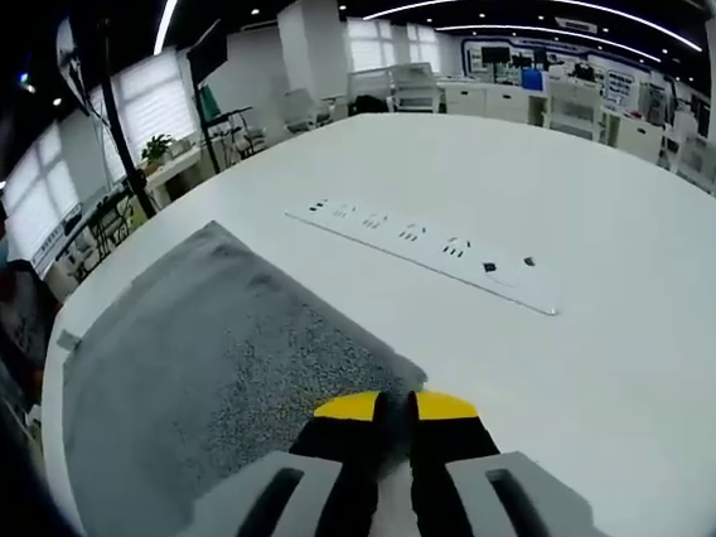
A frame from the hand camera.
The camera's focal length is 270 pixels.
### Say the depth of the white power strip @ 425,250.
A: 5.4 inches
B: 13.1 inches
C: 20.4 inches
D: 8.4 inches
D

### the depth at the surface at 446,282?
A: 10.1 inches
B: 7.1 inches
B

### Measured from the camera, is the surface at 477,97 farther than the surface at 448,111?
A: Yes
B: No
B

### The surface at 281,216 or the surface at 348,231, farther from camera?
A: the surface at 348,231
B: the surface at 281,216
B

